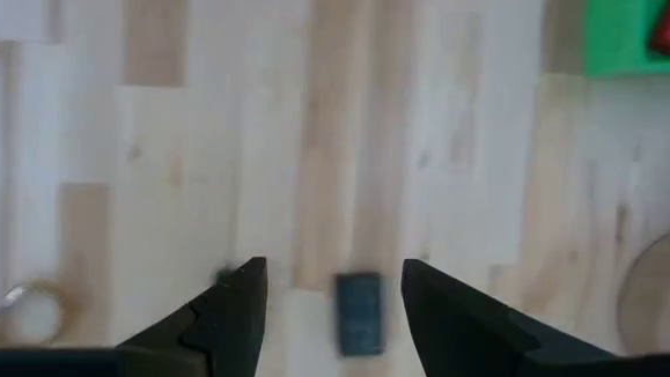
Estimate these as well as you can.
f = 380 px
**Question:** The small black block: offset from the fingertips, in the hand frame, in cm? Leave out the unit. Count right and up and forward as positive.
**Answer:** [3.3, -11.3, 13.8]

